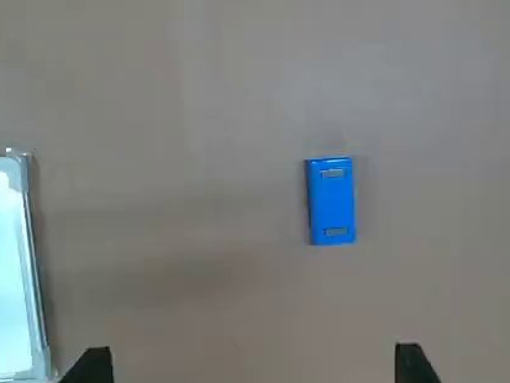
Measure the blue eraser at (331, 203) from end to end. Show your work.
Physical size ≈ 10.7 cm
Endpoints: (328, 158), (334, 243)
Apparent size = √((334 - 328)² + (243 - 158)²) = 85 px
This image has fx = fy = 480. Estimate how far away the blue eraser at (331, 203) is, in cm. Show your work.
Depth = focal length · physical size / apparent size = 480 · 10.7 / 85 = 60.4 cm
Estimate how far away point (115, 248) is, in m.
0.612
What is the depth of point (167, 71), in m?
0.594
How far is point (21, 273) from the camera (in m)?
0.598
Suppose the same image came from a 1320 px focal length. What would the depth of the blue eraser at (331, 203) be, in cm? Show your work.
Depth = focal length · physical size / apparent size = 1320 · 10.7 / 85 = 166.2 cm
